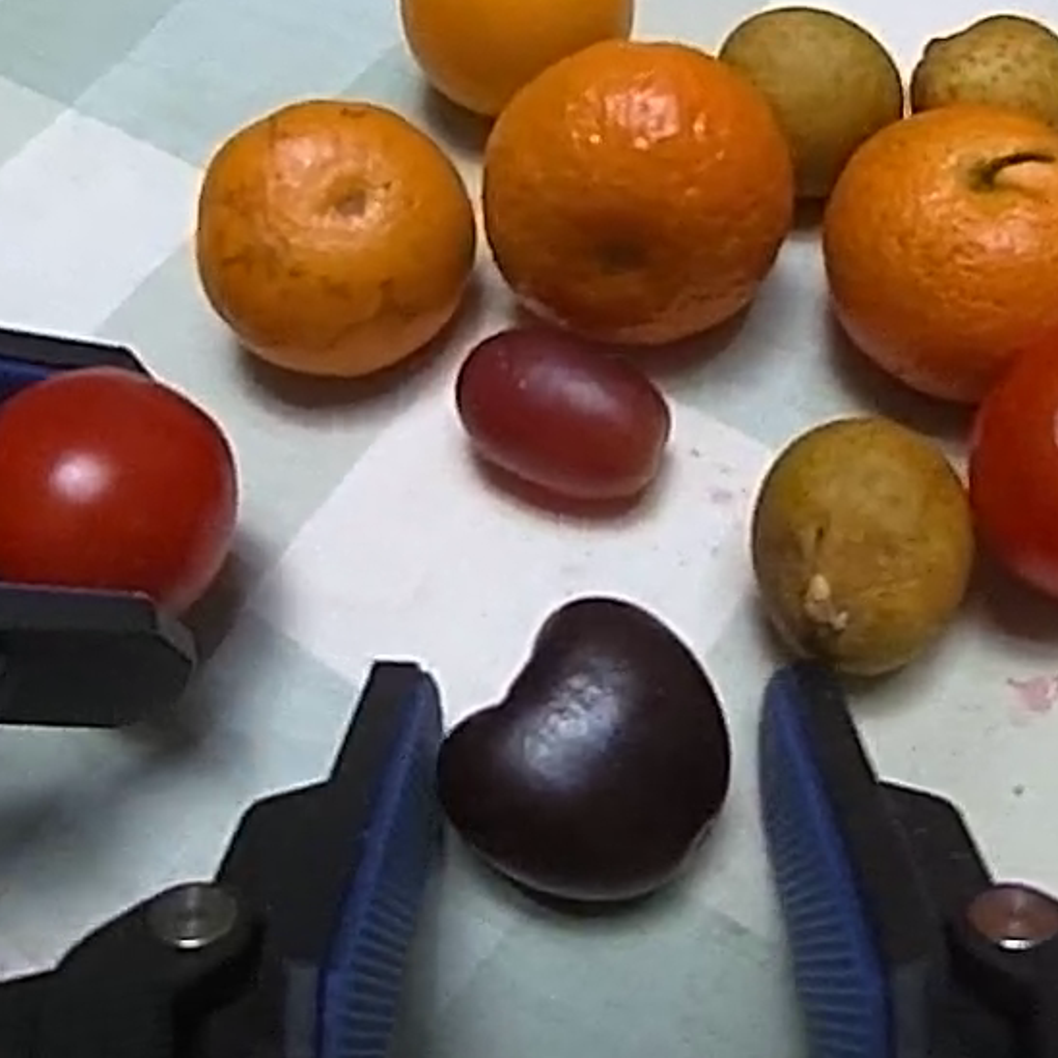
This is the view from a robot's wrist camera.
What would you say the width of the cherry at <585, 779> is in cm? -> Maybe 3 cm.
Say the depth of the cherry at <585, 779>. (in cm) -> 11 cm.
